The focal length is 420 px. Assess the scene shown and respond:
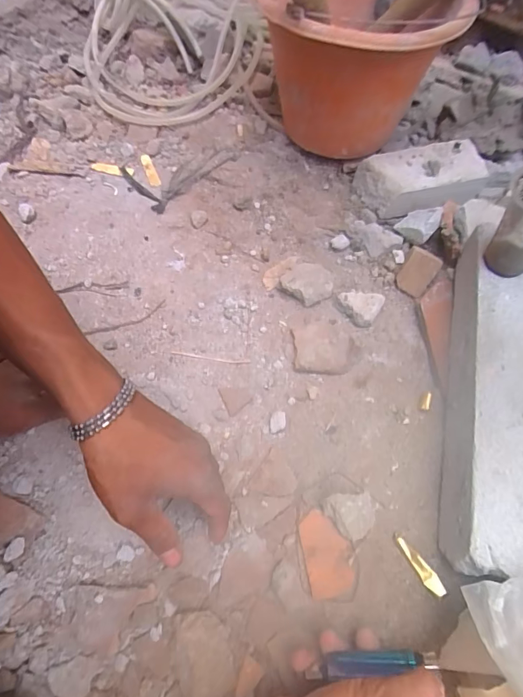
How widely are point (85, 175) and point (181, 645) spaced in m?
0.58

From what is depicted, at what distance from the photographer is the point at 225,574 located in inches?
14.98

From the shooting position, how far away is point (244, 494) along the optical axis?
41.2cm

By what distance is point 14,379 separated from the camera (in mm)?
432

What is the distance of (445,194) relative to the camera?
21.26 inches

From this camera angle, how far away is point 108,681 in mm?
349

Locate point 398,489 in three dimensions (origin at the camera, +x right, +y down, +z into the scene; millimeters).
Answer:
(133, 137, 408)

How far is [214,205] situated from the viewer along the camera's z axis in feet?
1.86

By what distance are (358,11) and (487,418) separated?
56.7 cm

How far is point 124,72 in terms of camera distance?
25.94 inches

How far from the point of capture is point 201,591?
371 mm

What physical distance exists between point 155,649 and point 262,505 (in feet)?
0.48

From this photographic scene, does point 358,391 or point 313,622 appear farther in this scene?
point 358,391

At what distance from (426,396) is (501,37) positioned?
658 millimetres

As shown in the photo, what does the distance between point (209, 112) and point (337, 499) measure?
0.57 meters

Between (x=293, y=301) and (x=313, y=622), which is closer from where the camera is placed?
(x=313, y=622)

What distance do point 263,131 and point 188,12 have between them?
0.21 m

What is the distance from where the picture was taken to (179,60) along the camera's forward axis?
68.1cm

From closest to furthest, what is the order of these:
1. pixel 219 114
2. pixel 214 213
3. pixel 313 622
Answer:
1. pixel 313 622
2. pixel 214 213
3. pixel 219 114

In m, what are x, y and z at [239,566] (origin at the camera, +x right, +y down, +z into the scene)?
(-0.020, 0.200, 0.383)

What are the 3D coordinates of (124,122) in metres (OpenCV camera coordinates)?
(-0.205, -0.338, 0.624)

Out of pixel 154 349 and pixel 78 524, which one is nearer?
pixel 78 524

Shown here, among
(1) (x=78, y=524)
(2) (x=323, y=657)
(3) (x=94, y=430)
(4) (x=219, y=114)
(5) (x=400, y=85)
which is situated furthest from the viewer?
(4) (x=219, y=114)
